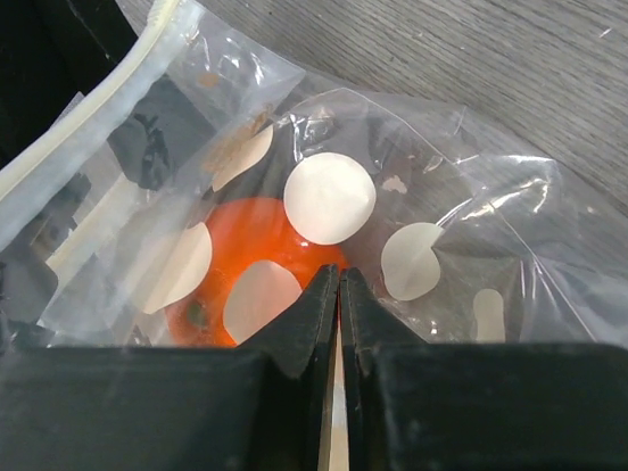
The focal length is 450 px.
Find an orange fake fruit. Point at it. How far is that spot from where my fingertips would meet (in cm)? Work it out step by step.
Where the fingertips would meet: at (337, 274), depth ≈ 14.9 cm
Orange fake fruit: at (253, 233), depth ≈ 15.4 cm
Forward = object depth - fingertip depth = 15.4 - 14.9 = 0.5 cm
Right of the fingertips ≈ -2.9 cm
Down from the fingertips ≈ -1.4 cm
Total distance = sqrt(forward^2 + right^2 + down^2) = sqrt(0.5^2 + (-2.9)^2 + (-1.4)^2) = 3.3 cm
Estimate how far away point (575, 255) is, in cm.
13.4
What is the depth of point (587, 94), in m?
0.131
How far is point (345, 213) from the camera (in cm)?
15.9
